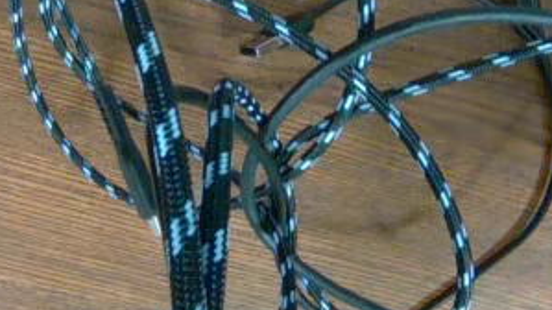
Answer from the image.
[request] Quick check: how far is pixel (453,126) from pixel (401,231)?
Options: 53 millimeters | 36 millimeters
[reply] 53 millimeters
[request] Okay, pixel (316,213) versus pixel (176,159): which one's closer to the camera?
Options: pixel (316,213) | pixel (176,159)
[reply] pixel (176,159)
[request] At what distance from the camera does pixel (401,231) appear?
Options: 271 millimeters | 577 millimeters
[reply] 271 millimeters
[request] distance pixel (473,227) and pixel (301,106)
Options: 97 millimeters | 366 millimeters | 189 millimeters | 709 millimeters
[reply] 97 millimeters
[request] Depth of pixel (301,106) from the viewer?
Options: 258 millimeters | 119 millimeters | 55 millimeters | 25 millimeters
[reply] 258 millimeters
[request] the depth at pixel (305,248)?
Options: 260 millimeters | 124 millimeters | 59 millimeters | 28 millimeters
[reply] 260 millimeters
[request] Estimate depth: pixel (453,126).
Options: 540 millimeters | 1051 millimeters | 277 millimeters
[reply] 277 millimeters
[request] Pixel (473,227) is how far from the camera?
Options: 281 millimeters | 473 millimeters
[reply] 281 millimeters
